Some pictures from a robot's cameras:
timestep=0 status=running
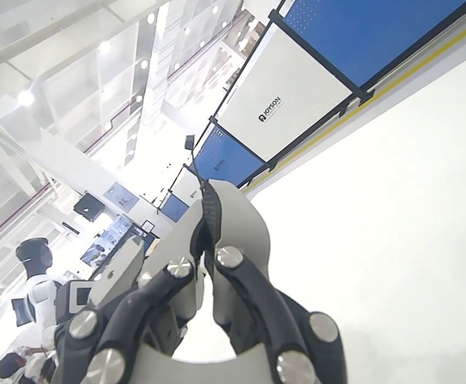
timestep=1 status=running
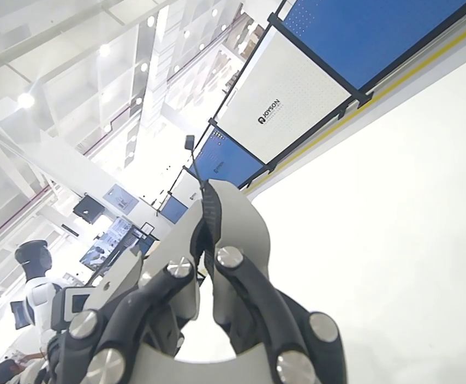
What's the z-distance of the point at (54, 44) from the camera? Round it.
4.5 meters
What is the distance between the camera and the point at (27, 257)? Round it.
1.3 meters
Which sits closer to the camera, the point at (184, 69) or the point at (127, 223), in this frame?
the point at (127, 223)
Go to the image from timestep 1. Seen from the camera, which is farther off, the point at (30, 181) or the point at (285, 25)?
the point at (30, 181)
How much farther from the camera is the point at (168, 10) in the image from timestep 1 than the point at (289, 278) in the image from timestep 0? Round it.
5.8 meters
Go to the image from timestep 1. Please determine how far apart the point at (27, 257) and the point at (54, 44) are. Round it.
5.0 meters
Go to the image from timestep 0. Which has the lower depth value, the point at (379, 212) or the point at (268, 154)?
the point at (379, 212)
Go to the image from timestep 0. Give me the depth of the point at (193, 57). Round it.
7.3 meters
